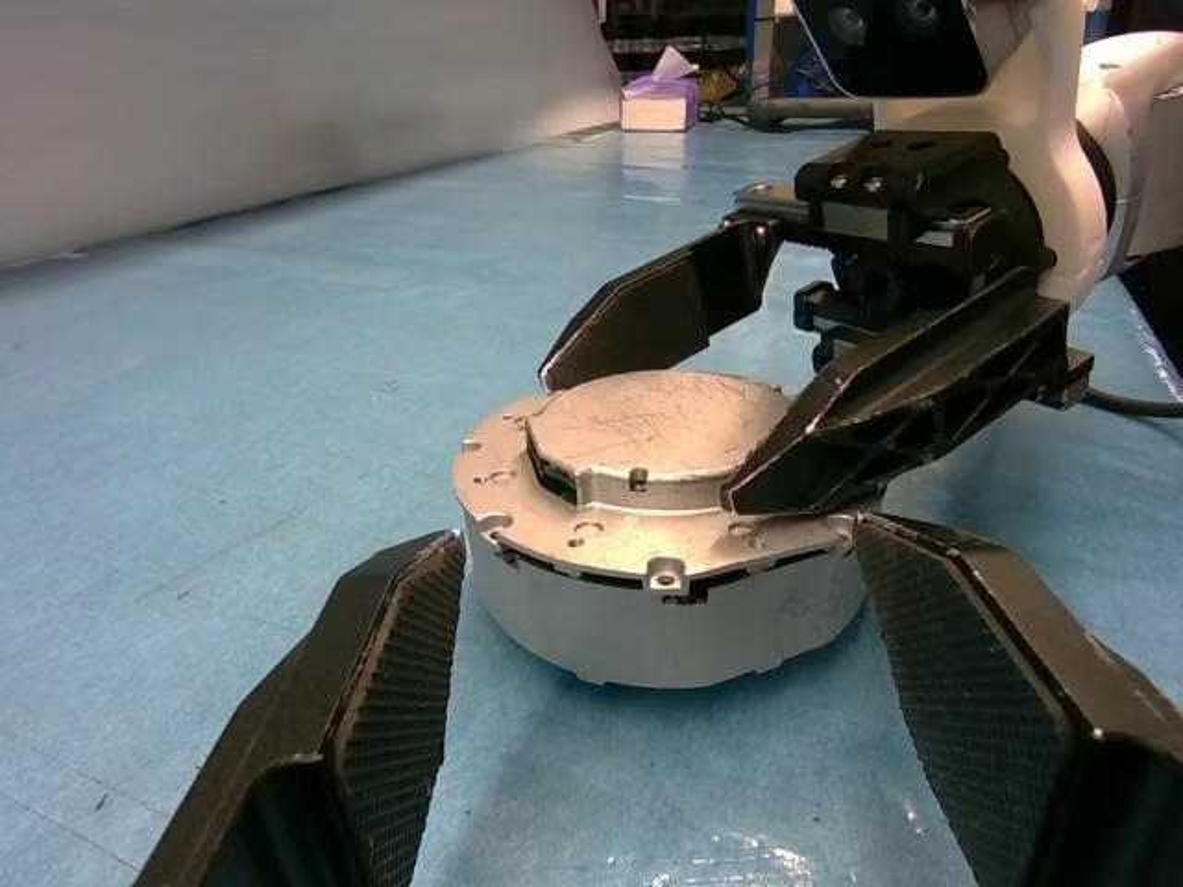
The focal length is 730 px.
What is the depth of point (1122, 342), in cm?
31.6
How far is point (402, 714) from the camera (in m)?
0.077
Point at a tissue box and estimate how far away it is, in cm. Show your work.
Pixel: (660, 102)
Opposite edges: (623, 89), (697, 89)
Apparent size = 697 - 623 = 74 px
True size ≈ 10.3 cm
Distance from the camera = focal length × true size / apparent size = 730 × 10.3 / 74 = 101.6 cm
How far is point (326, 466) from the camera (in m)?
0.240
